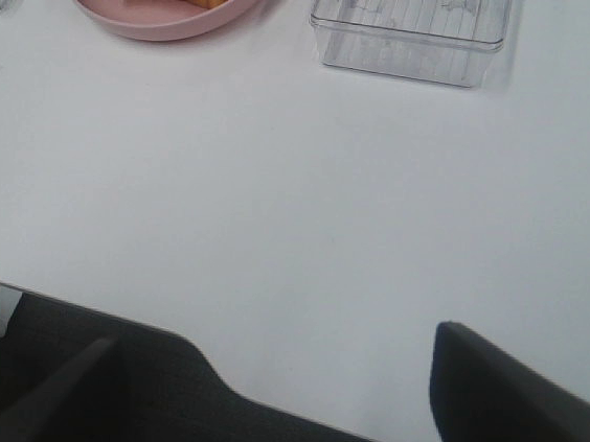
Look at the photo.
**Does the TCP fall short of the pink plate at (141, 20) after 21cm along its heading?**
Yes

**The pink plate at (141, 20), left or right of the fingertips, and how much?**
Close to 4.1in to the left.

